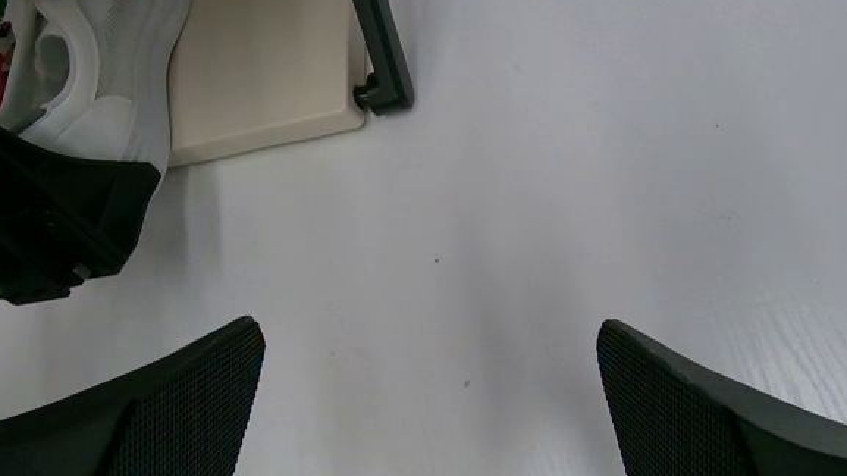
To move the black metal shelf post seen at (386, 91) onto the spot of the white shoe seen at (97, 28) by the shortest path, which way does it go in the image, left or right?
Left
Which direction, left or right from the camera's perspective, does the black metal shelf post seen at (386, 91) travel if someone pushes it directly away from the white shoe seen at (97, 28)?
Right
